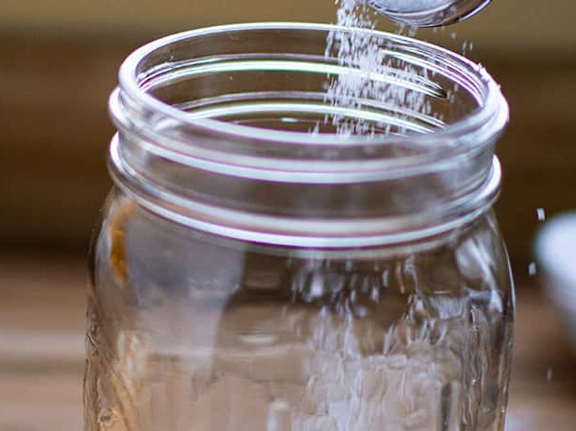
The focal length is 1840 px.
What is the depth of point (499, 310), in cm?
42.2
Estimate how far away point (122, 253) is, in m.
0.420
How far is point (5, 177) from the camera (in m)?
0.670
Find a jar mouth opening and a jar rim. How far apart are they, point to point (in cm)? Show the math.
Jar mouth opening: pixel (323, 65), depth: about 44.4 cm
Jar rim: pixel (303, 160), depth: about 37.8 cm
Difference in the image plane: about 2.4 cm
Depth difference = 44.4 - 37.8 = 6.6 cm
Total distance = sqrt(difference in the image plane^2 + depth difference^2) = sqrt(2.4^2 + 6.6^2) = 7.0 cm
